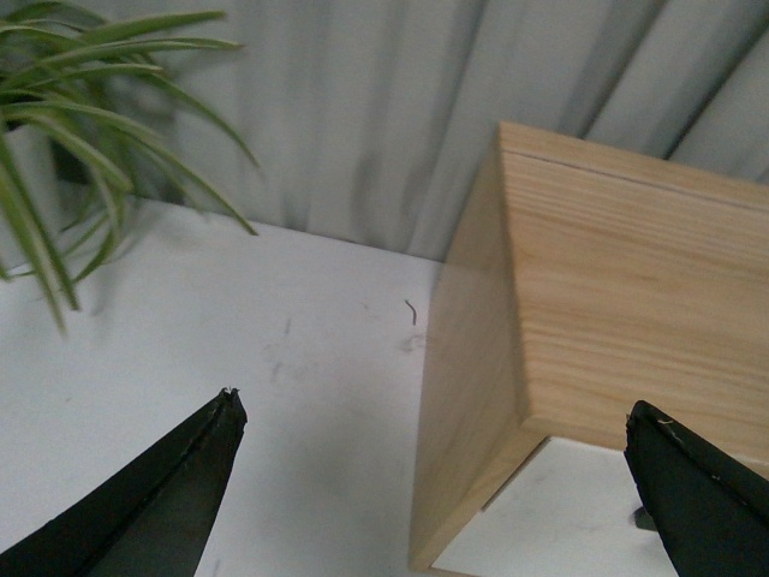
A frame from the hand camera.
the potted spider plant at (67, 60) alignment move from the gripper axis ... left 268 millimetres and up 41 millimetres
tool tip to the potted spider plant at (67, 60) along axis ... 356 millimetres
